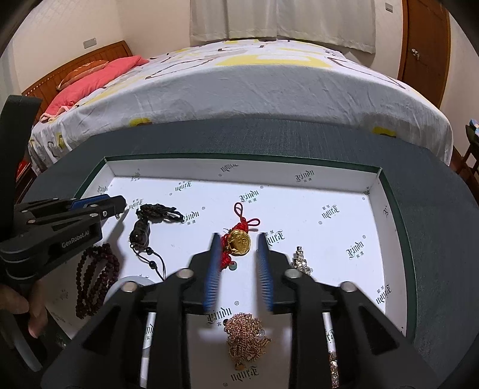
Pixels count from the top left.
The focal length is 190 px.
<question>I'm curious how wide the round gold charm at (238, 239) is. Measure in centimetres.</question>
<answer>1.7</answer>
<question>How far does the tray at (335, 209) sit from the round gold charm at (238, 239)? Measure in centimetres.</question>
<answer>9.3</answer>
